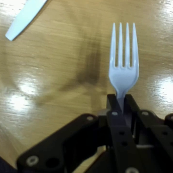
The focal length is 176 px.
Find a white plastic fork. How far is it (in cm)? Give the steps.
Location: (124, 74)
Endpoints: (108, 67), (138, 67)
Size in the image = 138 - 108 = 30 px
True size ~ 2.7 cm
Distance = focal length * true size / size in the image = 176 * 2.7 / 30 = 15.8 cm
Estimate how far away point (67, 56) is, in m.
0.18
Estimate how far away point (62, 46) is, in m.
0.18
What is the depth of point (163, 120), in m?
0.13
